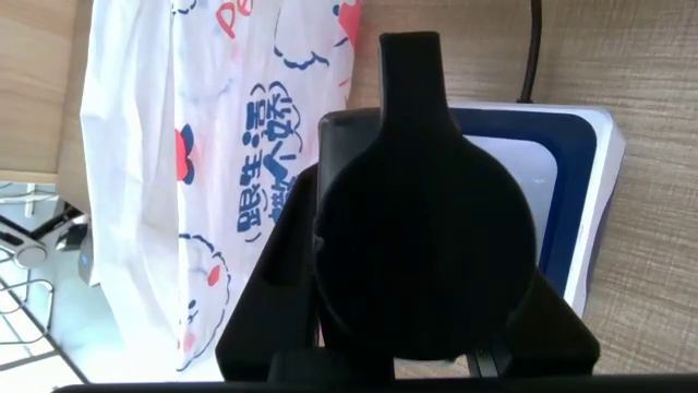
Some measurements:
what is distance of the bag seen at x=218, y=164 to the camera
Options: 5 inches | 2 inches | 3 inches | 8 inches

8 inches

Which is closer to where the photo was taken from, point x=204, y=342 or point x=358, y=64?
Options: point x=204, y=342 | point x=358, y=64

point x=204, y=342

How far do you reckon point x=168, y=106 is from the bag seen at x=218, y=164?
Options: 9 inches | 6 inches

6 inches

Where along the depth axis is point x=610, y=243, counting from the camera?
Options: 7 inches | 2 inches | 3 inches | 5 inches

7 inches

